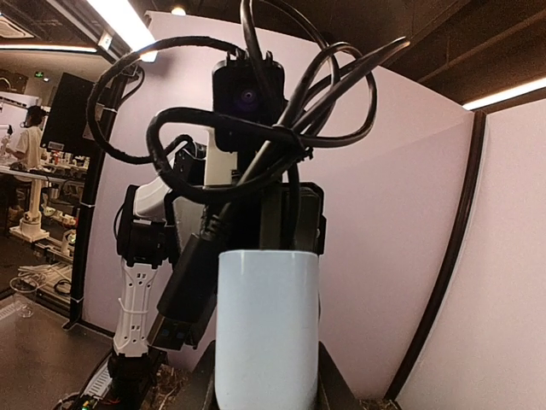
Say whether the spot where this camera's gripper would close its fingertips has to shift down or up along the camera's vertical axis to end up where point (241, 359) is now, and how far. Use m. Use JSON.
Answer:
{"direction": "up", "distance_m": 0.017}

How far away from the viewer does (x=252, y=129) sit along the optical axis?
0.100 metres

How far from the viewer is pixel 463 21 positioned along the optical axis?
228.6 cm

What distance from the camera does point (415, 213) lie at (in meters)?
0.741

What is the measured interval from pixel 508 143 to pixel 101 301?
123.0cm

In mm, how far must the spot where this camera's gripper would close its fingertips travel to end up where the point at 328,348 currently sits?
767

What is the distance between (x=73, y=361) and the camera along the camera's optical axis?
538 millimetres

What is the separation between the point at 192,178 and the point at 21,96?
13.714 ft

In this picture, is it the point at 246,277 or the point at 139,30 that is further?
the point at 139,30

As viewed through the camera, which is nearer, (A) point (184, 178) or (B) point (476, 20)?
(A) point (184, 178)

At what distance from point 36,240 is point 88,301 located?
0.618 m

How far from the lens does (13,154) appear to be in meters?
2.402

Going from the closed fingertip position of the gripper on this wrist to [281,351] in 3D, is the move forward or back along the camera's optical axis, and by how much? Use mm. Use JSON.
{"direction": "back", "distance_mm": 33}

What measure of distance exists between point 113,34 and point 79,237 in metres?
0.518

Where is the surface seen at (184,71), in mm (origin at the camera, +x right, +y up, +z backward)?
(-205, 342, -674)

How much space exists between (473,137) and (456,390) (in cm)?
72.0

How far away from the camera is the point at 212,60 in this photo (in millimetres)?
676

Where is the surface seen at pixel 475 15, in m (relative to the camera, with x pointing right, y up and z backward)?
(2.242, 2.023, -2.091)

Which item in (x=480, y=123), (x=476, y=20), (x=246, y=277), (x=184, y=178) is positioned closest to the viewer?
(x=246, y=277)

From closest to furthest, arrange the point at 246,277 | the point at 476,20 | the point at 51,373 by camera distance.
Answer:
1. the point at 246,277
2. the point at 51,373
3. the point at 476,20

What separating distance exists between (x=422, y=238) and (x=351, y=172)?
29.3cm

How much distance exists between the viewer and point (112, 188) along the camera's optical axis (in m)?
0.691

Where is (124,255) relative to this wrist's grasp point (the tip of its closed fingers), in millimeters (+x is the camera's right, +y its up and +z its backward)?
(-244, -35, -372)

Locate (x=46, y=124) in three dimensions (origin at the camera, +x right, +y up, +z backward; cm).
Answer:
(-62.8, 23.4, -65.7)

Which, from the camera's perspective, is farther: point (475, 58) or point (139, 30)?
point (475, 58)

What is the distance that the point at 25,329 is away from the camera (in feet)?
1.804

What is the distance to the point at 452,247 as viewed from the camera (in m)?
0.734
